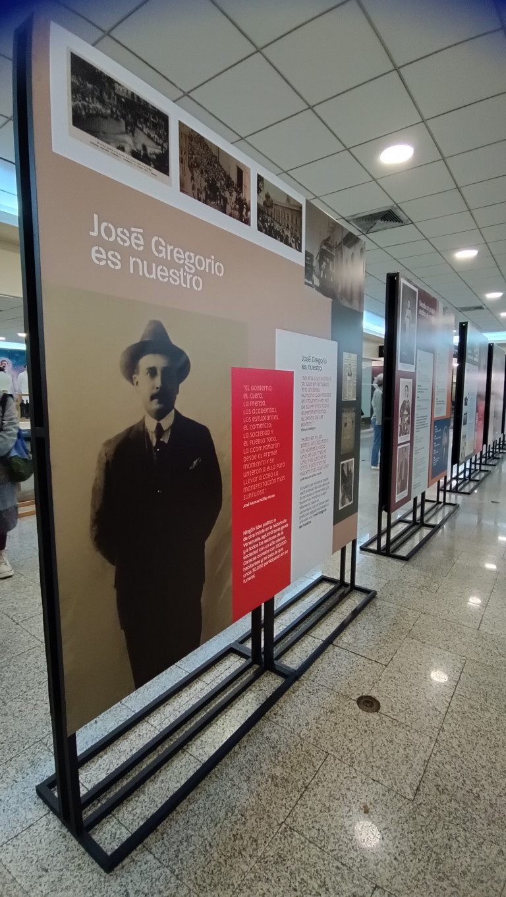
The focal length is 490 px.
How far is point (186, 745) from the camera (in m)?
2.034
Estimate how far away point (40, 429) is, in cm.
132.1
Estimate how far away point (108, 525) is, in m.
1.472
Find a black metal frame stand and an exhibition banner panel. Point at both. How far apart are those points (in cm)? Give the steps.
Black metal frame stand: at (196, 718), depth ≈ 217.8 cm
Exhibition banner panel: at (167, 377), depth ≈ 158.1 cm
Offset across the image ≈ 141.7 cm
Depth offset = 217.8 − 158.1 = 59.7 cm
Straight-line distance = √(offset across the image² + depth offset²) = √(141.7² + 59.7²) = 153.8 cm
